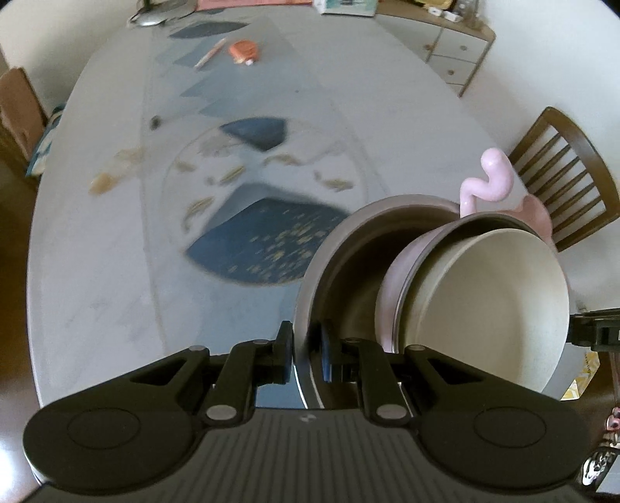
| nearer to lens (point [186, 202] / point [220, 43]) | point [186, 202] |
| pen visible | Yes. |
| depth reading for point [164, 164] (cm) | 33.0 |
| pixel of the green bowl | Green bowl not visible. |
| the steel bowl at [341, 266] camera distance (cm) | 14.9 |
